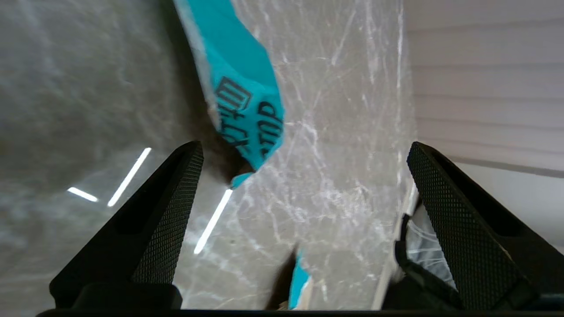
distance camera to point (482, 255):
0.078 m
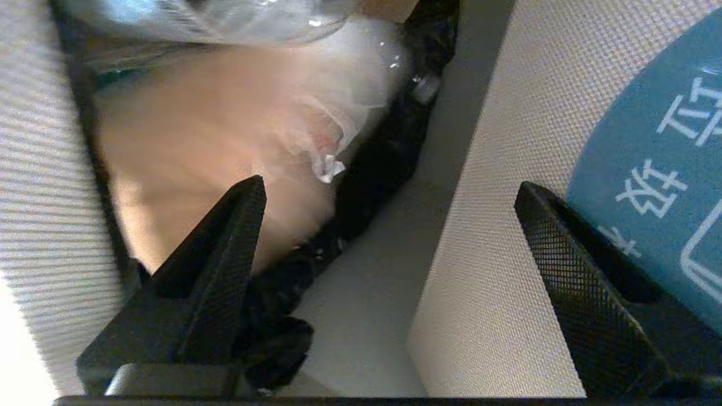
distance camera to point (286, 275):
0.263 m
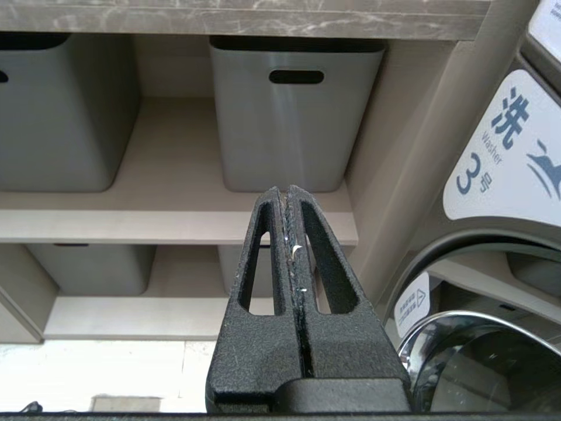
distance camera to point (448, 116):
0.427 m
